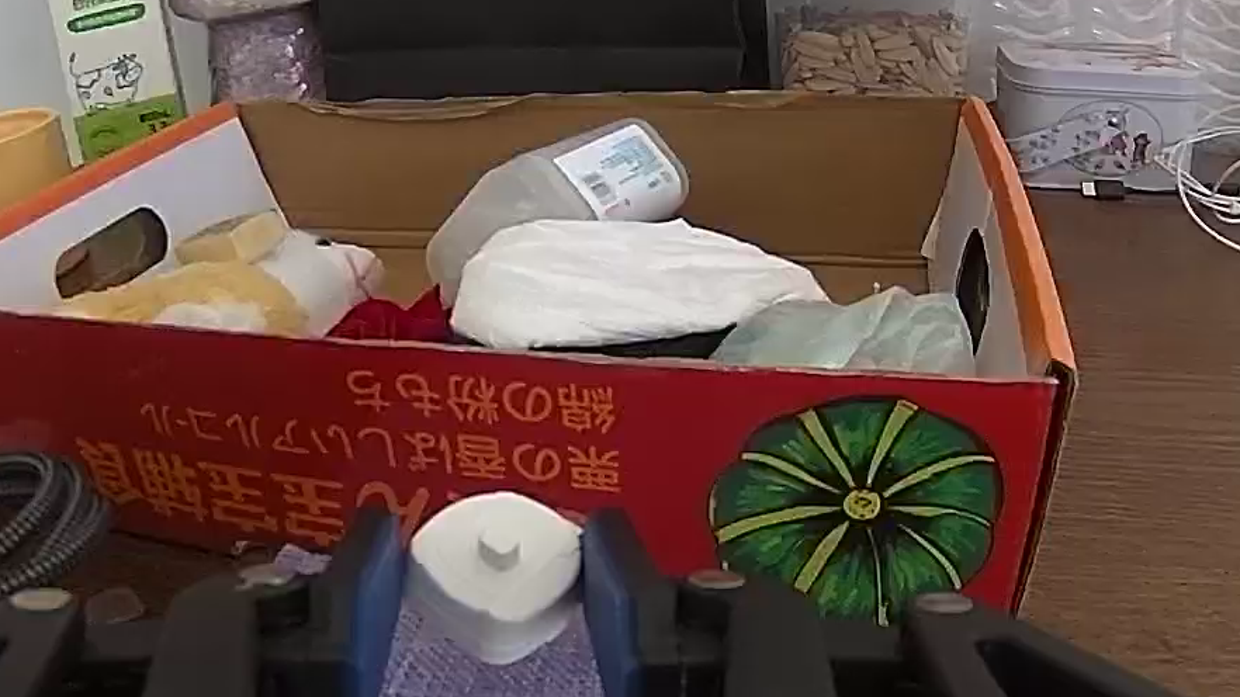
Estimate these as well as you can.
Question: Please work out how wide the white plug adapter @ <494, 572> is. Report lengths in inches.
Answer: 0.8 inches

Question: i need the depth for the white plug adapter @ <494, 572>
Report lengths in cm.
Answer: 11.7 centimeters

